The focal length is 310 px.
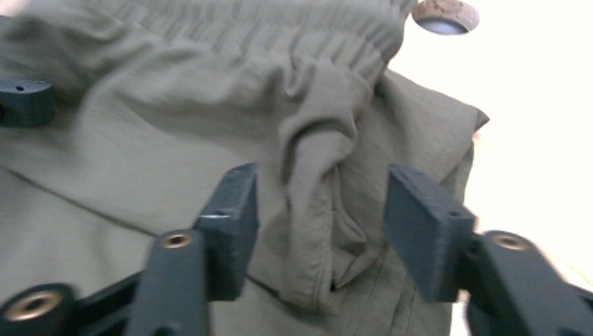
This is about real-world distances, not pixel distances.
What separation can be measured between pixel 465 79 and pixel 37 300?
0.735 ft

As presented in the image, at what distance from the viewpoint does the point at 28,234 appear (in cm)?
14.1

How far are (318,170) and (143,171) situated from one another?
0.094 m

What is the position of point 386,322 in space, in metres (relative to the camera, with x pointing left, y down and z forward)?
(-0.032, 0.055, 0.107)

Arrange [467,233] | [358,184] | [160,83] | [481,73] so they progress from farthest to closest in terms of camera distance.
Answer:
[481,73], [160,83], [358,184], [467,233]

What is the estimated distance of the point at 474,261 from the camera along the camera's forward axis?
6.4 centimetres

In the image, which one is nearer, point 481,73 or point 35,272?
point 35,272

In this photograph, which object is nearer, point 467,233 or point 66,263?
point 467,233

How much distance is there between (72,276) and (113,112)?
0.267 ft

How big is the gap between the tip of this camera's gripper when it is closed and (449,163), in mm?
64

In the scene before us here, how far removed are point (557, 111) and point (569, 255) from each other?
0.089 m

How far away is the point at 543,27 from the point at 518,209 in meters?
0.153

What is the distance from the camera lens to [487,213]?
0.149 metres

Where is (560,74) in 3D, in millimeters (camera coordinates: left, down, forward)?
(-168, -59, 191)

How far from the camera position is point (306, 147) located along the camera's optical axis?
0.345ft

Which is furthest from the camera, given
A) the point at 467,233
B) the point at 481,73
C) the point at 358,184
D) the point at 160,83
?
the point at 481,73

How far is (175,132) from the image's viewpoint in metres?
0.151

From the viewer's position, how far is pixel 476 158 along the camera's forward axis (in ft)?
0.540

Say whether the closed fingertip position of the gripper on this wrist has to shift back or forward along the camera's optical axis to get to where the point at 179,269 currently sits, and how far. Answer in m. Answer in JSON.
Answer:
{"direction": "back", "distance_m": 0.055}

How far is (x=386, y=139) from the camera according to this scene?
5.42 inches

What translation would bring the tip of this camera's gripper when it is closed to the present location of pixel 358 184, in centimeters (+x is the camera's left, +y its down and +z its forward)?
(-1.6, 0.0, 0.9)

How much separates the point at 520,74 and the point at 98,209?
0.256 meters

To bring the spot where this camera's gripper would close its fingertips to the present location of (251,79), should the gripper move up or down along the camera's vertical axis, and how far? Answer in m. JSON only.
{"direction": "up", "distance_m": 0.043}

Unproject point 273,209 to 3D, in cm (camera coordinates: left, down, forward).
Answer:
(0.9, 1.6, 11.8)

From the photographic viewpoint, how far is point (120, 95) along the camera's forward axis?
0.502 ft

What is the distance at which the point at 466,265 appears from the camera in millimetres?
66
